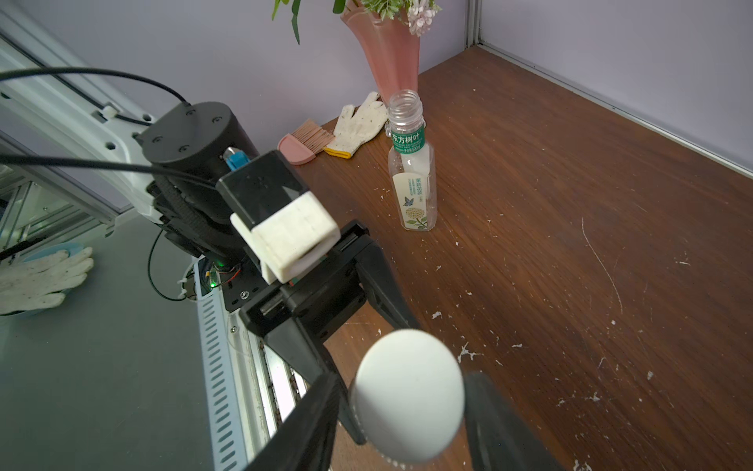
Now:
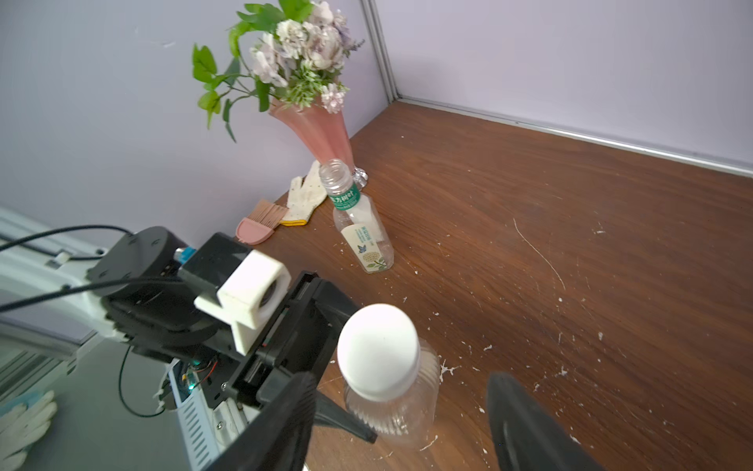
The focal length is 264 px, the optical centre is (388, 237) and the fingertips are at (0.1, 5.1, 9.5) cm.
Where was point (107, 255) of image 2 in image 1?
[157, 123]
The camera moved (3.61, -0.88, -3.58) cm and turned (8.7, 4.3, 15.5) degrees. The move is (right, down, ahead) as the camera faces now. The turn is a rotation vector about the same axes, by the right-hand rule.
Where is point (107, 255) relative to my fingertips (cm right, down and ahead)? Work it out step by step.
Match in image 1: (157, 123)
Lens distortion: small, but non-square pixels can throw off triangulation
Depth ≈ 21.7 cm
Right of the camera ≈ -23.3 cm
Down from the camera ≈ 1.4 cm
From the fingertips = (right, down, depth) - fingertips = (-23.3, 1.4, 21.7) - (0.1, 5.1, 9.5) = (-23.4, -3.7, 12.2) cm
Between the fingers? no
